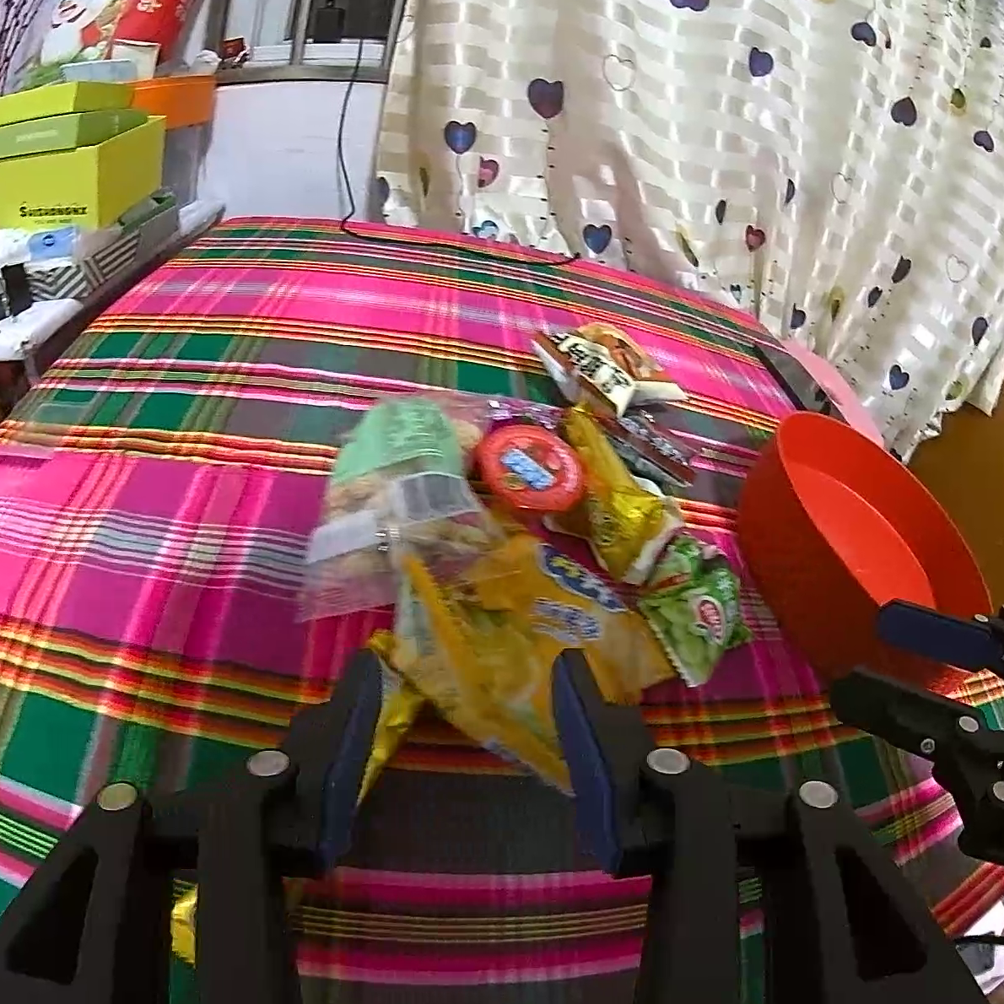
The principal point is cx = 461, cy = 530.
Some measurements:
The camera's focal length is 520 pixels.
[request] Estimate the offset from the camera to the round red-lidded cup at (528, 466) in inches, expressed along x right, y down, z forward.
[reply] (1.1, -1.1, 8.6)
[request] Taking the camera as the origin, where is the green pea packet? Express it as x, y, z in inches along x right, y down, z forward.
[reply] (3.8, 1.0, 7.8)
